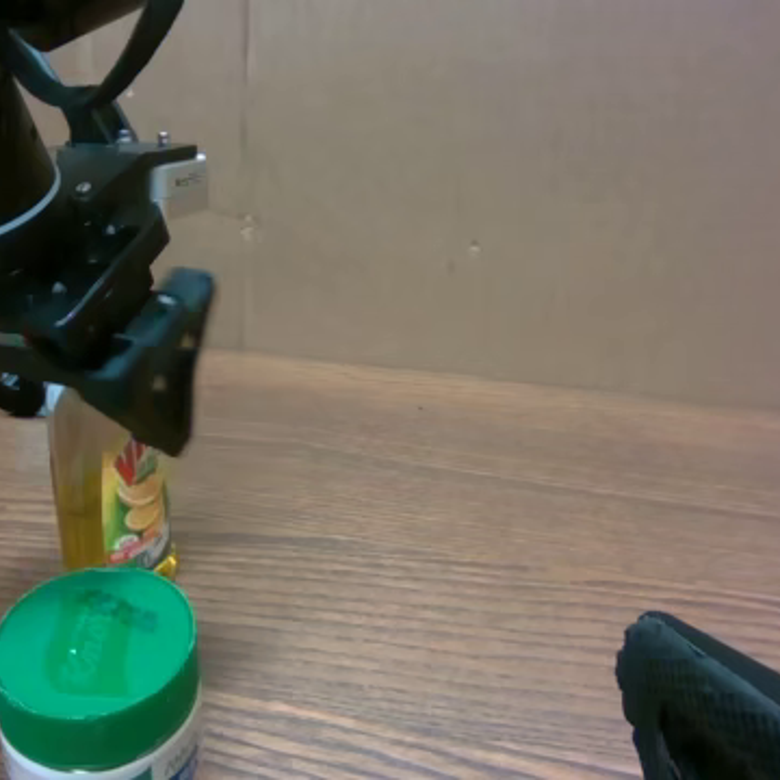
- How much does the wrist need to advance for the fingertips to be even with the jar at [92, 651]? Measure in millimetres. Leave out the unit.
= 91
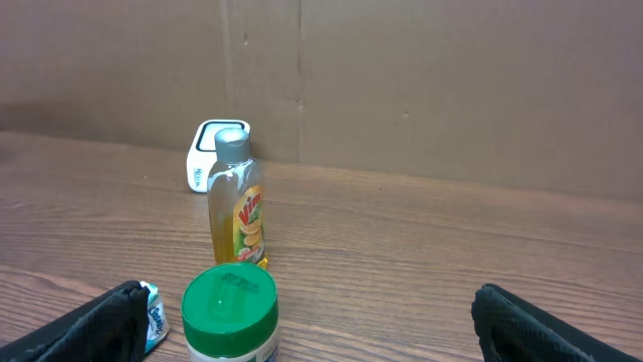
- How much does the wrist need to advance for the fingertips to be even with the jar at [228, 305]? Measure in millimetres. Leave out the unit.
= 88
